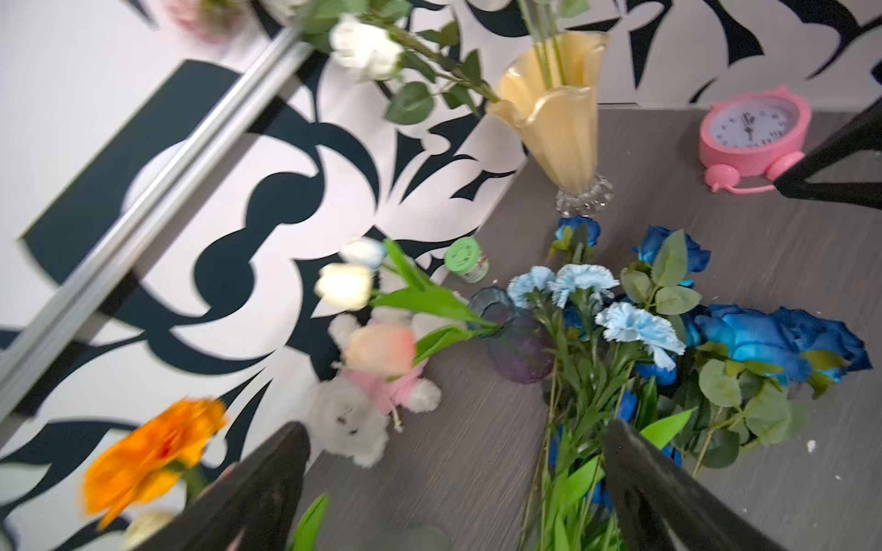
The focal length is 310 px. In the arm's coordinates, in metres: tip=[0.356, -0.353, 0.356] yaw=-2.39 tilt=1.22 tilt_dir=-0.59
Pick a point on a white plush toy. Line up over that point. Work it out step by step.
White plush toy: pixel (353, 419)
Spot straight below the gripper: (620, 506)
Gap right in the image ~ -0.322 m
Gap up in the image ~ 0.104 m
Image right, in the arm's axes = (cos(yaw), sin(yaw)) = (cos(-2.39), sin(-2.39)) = (-0.731, -0.683)
Image up, in the arm's axes = (-sin(yaw), cos(yaw)) = (0.683, -0.731)
Move = gap right * image right + gap up * image up = -0.322 * (-0.731, -0.683) + 0.104 * (0.683, -0.731) = (0.306, 0.144) m
New position = tip + move = (0.356, -0.353) + (0.306, 0.144) = (0.662, -0.209) m
Distance to move = sqrt(0.306**2 + 0.144**2) = 0.338 m
Lined up before the move (within 0.02 m)? 0.338 >= 0.02, so no
